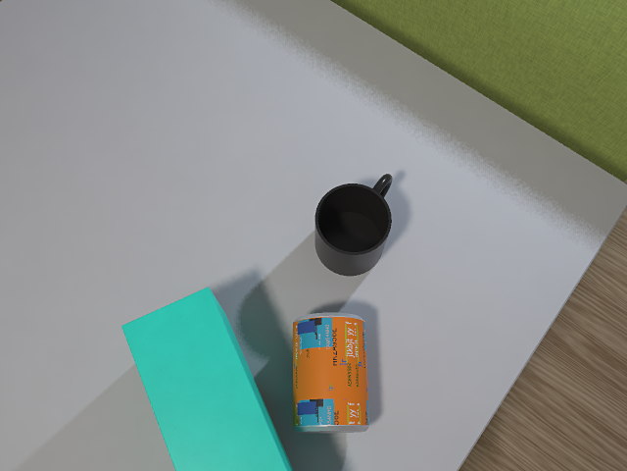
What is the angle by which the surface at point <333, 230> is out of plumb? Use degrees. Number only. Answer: 90
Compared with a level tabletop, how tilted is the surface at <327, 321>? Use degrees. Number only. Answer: 4
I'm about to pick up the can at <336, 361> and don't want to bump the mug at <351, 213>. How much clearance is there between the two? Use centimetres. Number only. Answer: 5.6
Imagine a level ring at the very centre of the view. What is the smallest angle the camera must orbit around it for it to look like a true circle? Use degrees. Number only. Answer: 19
